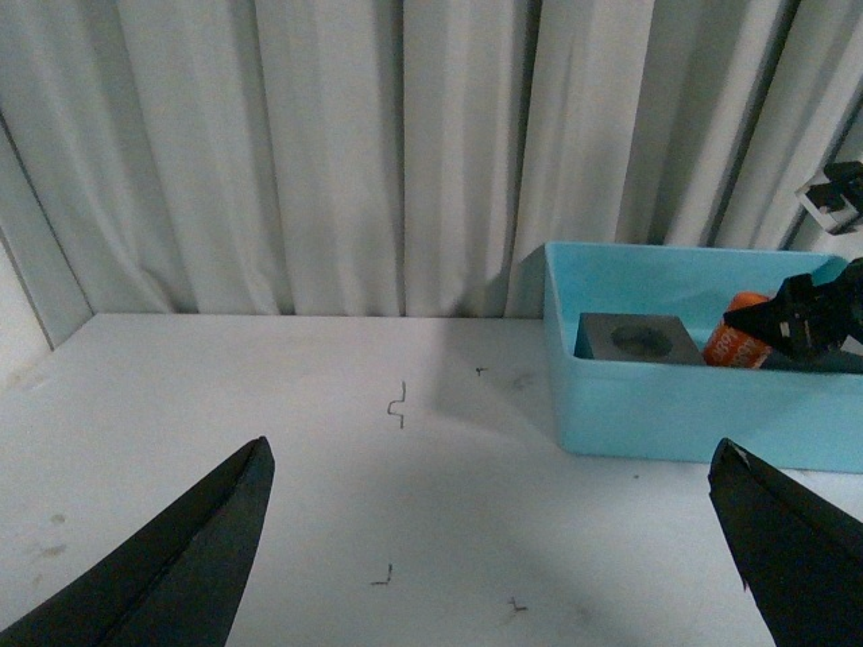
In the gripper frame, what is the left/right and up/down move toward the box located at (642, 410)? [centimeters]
Right by 15.8 centimeters and down by 19.5 centimeters.
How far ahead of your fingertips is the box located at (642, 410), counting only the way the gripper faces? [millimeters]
256 millimeters.
